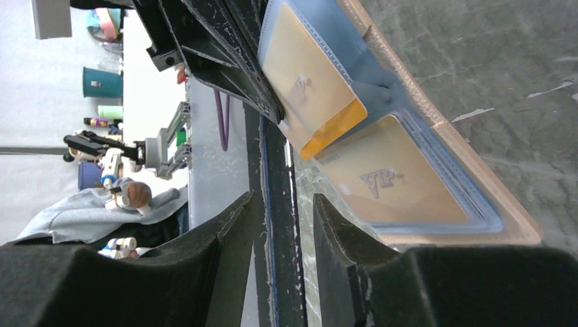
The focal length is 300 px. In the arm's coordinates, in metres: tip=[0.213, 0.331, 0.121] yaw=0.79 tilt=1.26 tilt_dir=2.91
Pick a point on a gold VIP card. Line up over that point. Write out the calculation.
Gold VIP card: at (326, 110)
Where the gripper would land: (349, 197)
Gap right in the picture ≈ 0.028 m, after correcting for the viewing angle (in raw pixels, the point is left of the landing spot)
Gap up in the picture ≈ 0.039 m
Picture right, in the arm's axes = (cos(yaw), sin(yaw)) = (cos(0.79), sin(0.79)) = (0.704, 0.710)
Picture up, in the arm's axes = (-sin(yaw), cos(yaw)) = (-0.710, 0.704)
Move = gap right × picture right + gap up × picture up = 0.028 × (0.704, 0.710) + 0.039 × (-0.710, 0.704) = (-0.008, 0.047) m
Goal = tip + move = (0.213, 0.331) + (-0.008, 0.047) = (0.205, 0.378) m
Length of the move = √((-0.008)² + 0.047²) = 0.048 m
Already lined up (within 0.02 m)? 0.048 ≥ 0.02, so no
